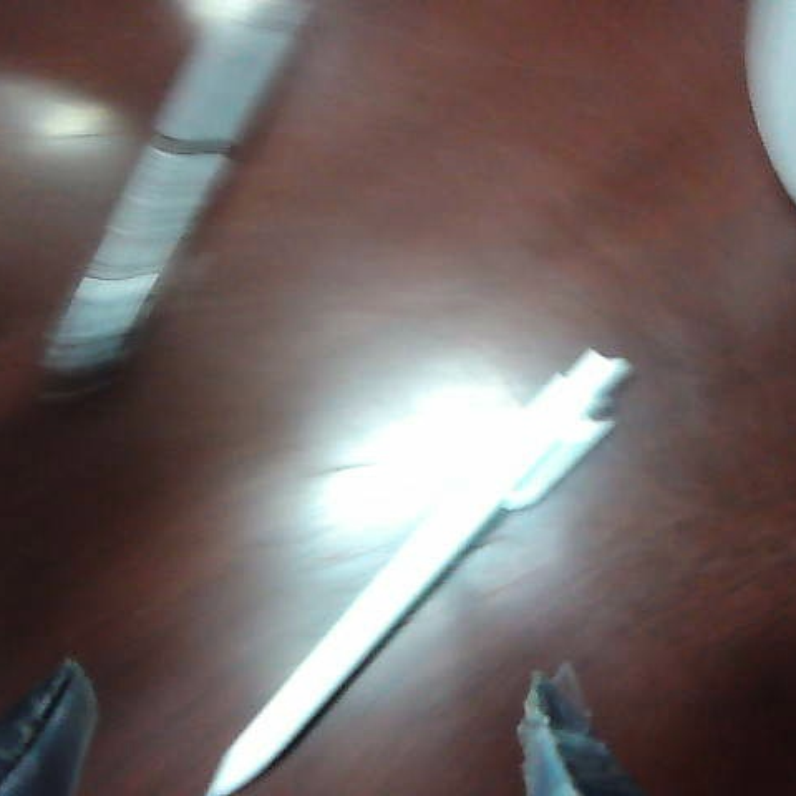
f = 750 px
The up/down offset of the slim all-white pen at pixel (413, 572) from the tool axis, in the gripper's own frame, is 59 mm down.
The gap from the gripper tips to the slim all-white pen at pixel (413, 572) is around 101 mm.
